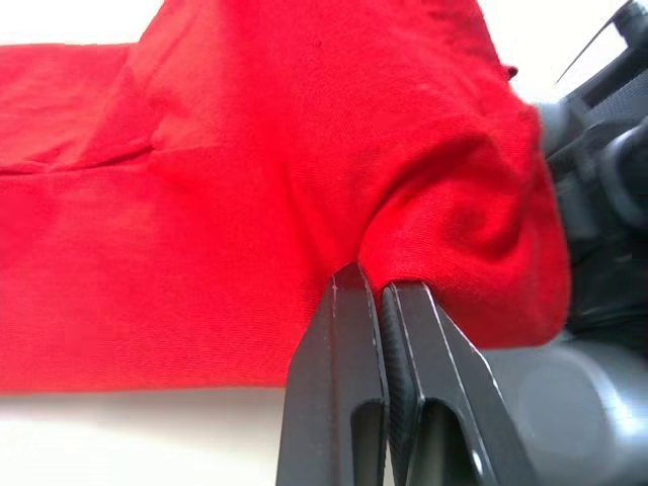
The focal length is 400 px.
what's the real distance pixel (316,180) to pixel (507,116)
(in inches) around 2.1 in
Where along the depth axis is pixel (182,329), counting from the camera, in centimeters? around 10.6 cm
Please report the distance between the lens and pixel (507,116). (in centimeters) around 10.4 cm
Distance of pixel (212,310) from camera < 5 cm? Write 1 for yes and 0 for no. 0
